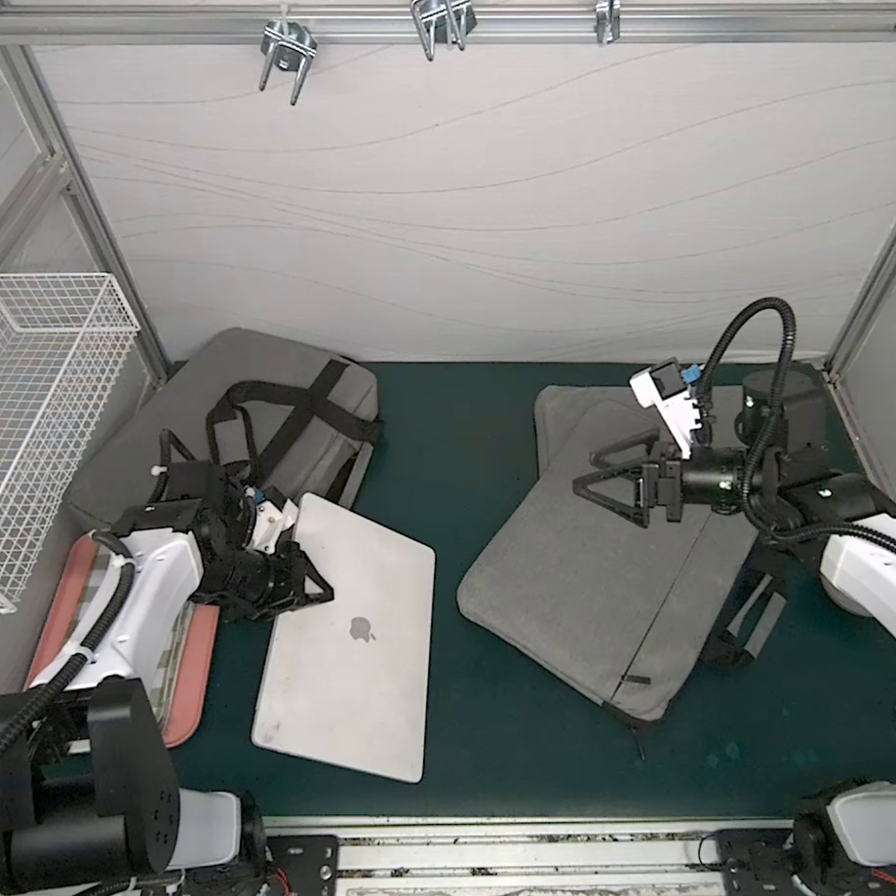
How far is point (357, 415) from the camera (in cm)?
109.9
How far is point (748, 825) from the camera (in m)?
0.814
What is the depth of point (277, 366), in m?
1.169
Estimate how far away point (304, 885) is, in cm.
74.2
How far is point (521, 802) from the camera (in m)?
0.805
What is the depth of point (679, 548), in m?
0.947
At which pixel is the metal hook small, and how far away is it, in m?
(608, 19), 0.798 m
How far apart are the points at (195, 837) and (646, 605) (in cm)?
56.9
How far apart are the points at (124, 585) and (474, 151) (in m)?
0.706
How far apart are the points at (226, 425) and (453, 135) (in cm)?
53.2
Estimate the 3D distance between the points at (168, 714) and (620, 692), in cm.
54.3
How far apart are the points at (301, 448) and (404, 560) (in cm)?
23.6
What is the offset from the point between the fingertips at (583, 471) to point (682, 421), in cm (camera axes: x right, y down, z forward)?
8.6, -5.1, -5.8
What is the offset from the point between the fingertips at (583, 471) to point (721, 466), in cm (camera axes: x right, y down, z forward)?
12.0, -0.9, -6.8
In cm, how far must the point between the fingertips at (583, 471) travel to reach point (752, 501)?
17.4
